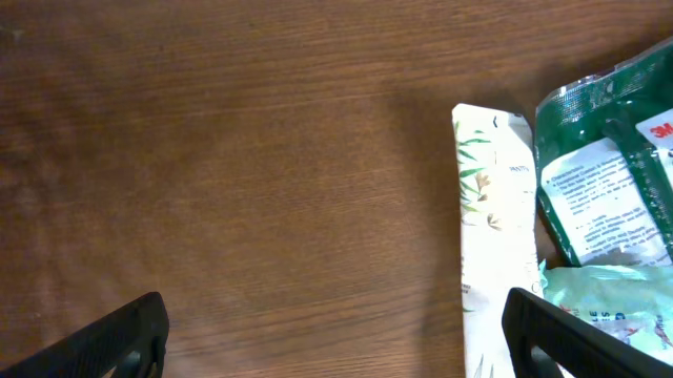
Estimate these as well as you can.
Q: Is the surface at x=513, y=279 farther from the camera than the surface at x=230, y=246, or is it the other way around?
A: The surface at x=230, y=246
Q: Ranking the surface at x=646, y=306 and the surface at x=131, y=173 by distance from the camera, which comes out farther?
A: The surface at x=131, y=173
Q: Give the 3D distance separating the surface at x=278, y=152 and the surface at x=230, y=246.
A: Approx. 7.3 cm
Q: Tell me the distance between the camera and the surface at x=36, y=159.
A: Approx. 24.3 cm
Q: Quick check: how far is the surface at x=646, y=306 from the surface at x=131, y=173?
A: Approx. 33.6 cm
